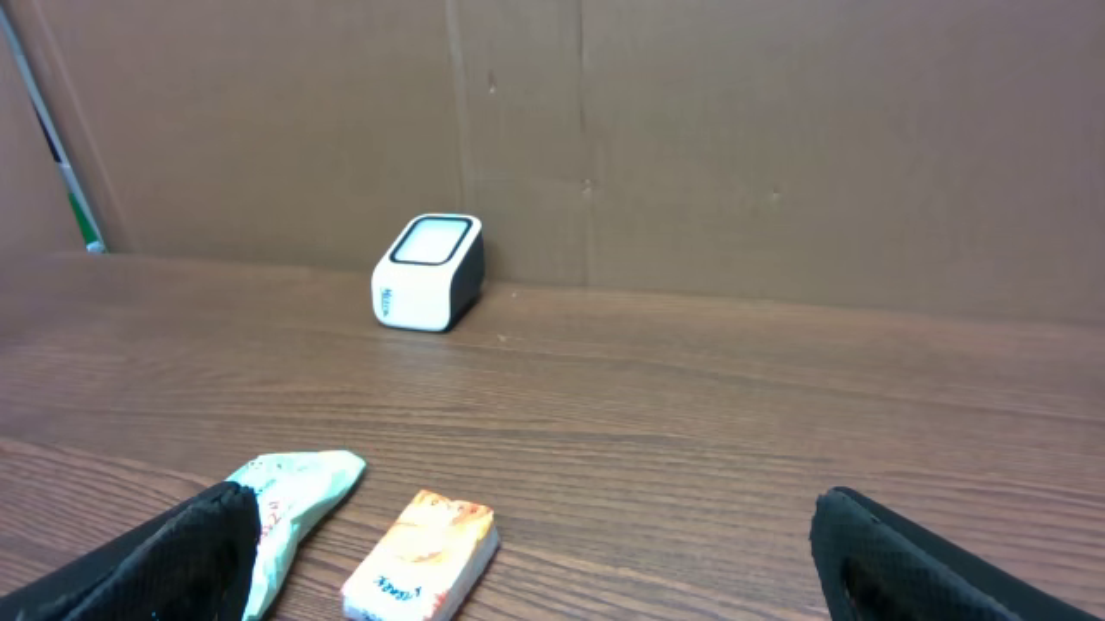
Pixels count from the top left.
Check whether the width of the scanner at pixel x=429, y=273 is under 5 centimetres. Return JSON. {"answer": false}
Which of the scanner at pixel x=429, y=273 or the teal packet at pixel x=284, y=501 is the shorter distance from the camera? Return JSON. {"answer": "teal packet"}
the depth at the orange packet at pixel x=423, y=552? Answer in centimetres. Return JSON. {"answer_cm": 28.7}
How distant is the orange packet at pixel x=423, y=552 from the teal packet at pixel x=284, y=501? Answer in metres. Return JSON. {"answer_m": 0.099}
